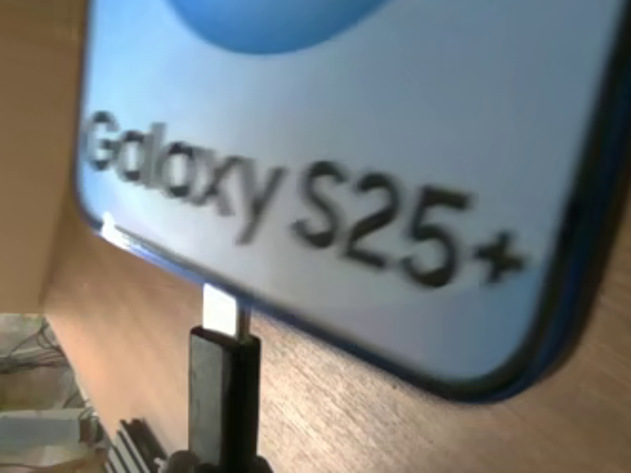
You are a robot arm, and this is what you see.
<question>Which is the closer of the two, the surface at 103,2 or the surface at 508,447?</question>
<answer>The surface at 103,2.</answer>
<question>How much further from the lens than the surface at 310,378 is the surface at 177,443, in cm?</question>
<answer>11.7 cm.</answer>
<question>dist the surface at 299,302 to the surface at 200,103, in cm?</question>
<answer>2.7 cm.</answer>
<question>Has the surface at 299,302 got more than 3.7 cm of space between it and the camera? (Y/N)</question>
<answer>Y.</answer>
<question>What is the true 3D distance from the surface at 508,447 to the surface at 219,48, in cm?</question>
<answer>30.3 cm.</answer>
